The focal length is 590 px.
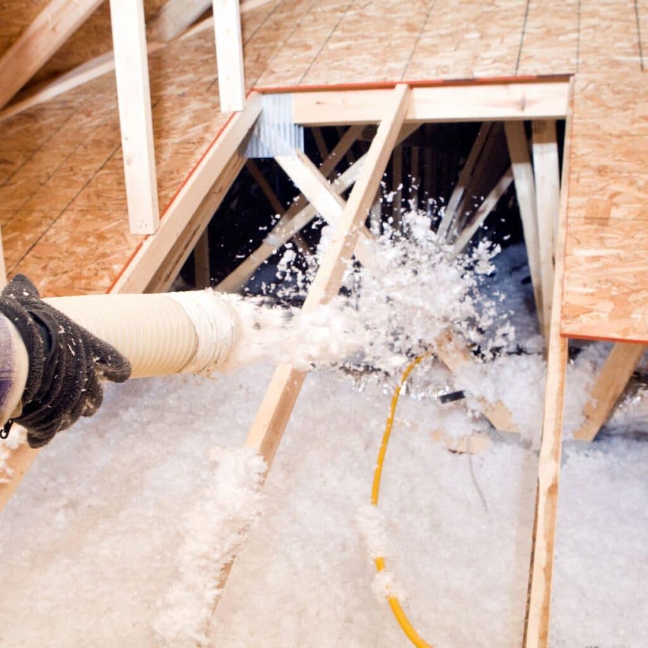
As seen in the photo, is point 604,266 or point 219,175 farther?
point 219,175

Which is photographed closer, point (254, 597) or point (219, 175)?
point (254, 597)

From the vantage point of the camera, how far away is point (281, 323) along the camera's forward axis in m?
1.41

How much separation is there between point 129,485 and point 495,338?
2.50m

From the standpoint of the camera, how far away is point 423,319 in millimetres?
2684

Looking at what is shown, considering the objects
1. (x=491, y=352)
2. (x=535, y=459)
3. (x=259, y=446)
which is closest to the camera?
(x=259, y=446)

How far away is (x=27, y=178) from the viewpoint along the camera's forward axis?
2.29 m

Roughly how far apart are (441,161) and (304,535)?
446 centimetres

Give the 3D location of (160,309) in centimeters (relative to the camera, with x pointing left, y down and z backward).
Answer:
(29, -3, -104)

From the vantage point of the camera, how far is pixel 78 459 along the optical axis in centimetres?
242

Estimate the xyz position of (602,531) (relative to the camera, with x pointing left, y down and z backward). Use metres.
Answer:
(-1.08, 0.80, -2.29)

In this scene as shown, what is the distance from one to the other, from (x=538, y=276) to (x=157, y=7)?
2.28 meters

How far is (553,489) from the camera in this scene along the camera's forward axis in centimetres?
125

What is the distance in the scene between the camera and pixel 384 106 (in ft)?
7.55

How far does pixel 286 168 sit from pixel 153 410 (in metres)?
1.27

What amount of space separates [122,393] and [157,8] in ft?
6.30

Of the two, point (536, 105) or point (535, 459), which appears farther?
point (535, 459)

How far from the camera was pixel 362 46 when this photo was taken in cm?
256

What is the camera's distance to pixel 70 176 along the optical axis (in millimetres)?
2252

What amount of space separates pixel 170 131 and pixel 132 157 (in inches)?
18.9

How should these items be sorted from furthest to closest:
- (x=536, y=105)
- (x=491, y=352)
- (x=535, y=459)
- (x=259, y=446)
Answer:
(x=491, y=352), (x=535, y=459), (x=536, y=105), (x=259, y=446)

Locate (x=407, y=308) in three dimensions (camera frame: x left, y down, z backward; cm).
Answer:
(-38, -7, -265)

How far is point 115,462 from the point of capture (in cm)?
243
